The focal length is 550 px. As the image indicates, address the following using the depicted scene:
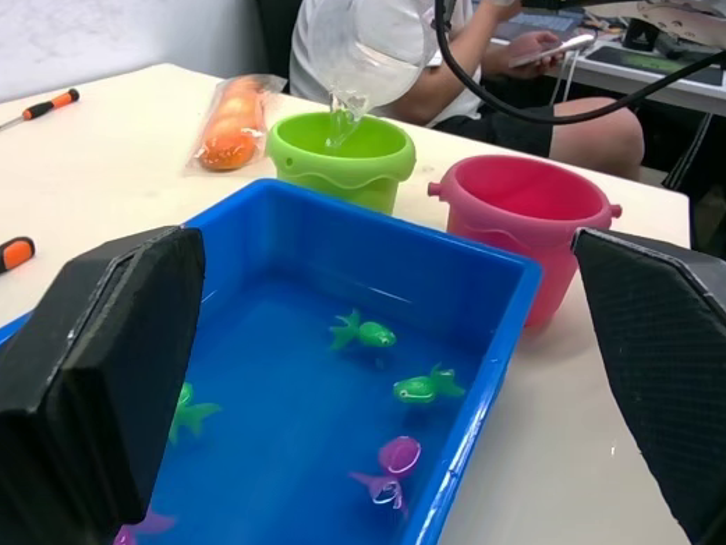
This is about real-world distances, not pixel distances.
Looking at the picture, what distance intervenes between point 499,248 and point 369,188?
98mm

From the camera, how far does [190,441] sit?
9.94 inches

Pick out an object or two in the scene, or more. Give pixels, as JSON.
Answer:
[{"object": "seated person", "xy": [449, 78]}, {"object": "clear cup", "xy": [372, 38]}]

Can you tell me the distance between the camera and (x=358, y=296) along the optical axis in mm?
351

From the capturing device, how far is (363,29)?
0.389 meters

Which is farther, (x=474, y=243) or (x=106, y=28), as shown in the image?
(x=106, y=28)

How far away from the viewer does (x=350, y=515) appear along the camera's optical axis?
0.229 meters

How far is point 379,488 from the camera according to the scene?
239 mm

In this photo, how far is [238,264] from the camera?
34.5 cm

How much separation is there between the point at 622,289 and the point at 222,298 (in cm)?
29.1

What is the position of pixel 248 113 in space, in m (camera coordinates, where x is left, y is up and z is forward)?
(0.126, 0.174, 0.593)

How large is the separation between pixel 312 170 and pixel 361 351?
12.7 cm

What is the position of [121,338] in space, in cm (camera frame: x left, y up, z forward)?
(2.7, -0.7, 6.1)

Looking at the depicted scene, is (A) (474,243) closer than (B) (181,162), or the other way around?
(A) (474,243)

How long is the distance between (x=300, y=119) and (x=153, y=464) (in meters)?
0.381

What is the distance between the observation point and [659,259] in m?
0.075

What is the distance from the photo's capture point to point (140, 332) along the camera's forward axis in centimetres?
6.6
